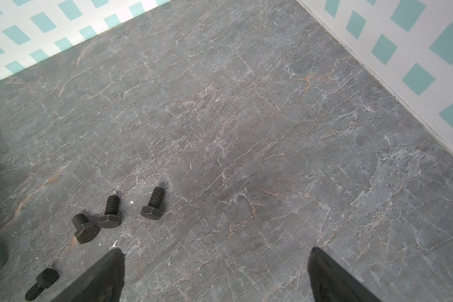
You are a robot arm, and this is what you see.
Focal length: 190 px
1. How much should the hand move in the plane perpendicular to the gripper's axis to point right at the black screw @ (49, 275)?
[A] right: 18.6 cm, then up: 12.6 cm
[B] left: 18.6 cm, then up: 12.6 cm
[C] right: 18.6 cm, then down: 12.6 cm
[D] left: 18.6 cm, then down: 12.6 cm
D
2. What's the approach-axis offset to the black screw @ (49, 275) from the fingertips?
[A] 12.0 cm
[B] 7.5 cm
B
